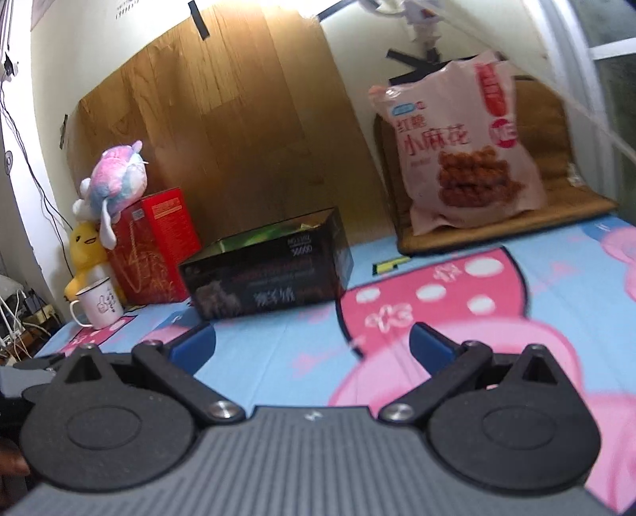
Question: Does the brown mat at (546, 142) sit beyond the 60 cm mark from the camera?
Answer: no

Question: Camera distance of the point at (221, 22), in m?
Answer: 0.400 m

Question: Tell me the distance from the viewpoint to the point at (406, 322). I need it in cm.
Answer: 22.6 cm

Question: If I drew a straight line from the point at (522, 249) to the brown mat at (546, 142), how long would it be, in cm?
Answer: 27.9 cm

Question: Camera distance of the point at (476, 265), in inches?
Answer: 10.4 in

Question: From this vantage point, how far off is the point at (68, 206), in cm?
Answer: 62.0 cm

